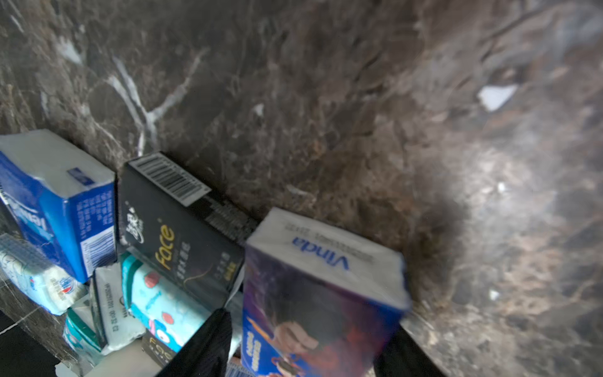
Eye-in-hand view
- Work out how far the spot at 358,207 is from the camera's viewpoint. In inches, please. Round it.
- Approximately 3 inches.
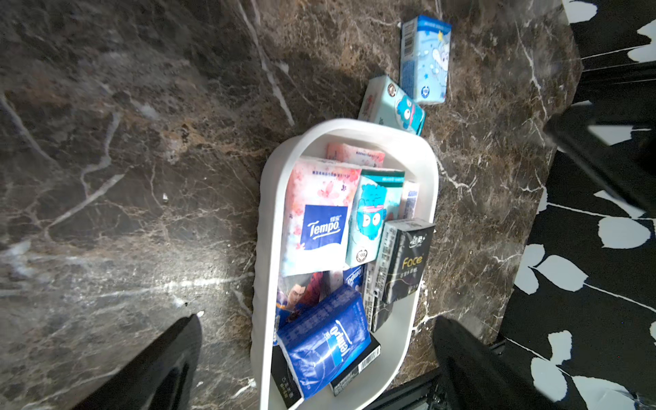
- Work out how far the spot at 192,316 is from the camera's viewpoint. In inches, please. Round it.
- Approximately 4 inches.
